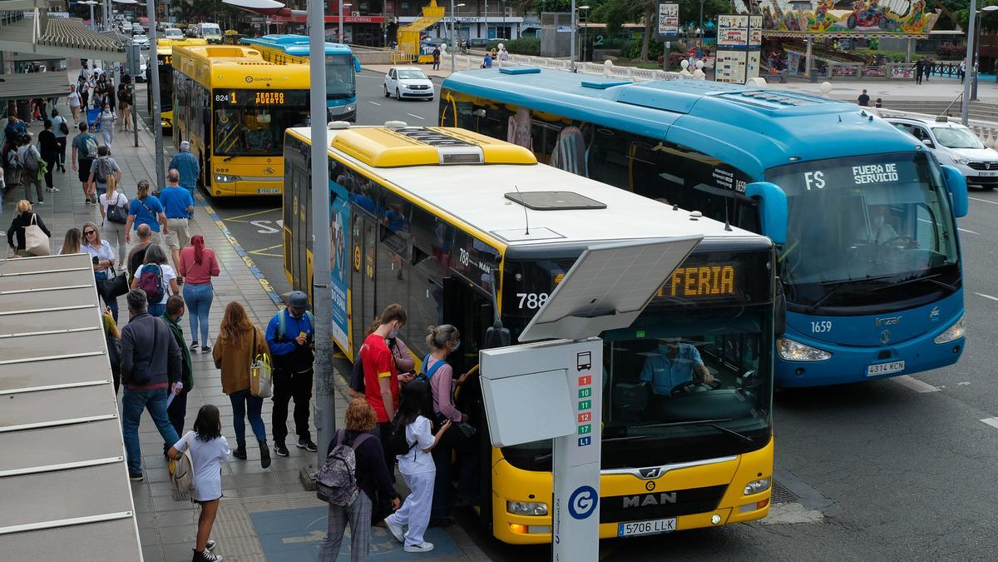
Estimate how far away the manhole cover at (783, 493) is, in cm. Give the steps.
Opposite edges: (771, 496), (798, 497)
Real size ≈ 24.5 cm
Apparent size = √((798 - 771)² + (497 - 496)²) = 27 px
Focal length ≈ 1140 px
Depth = focal length · real size / apparent size = 1140 · 24.5 / 27 = 1034.4 cm
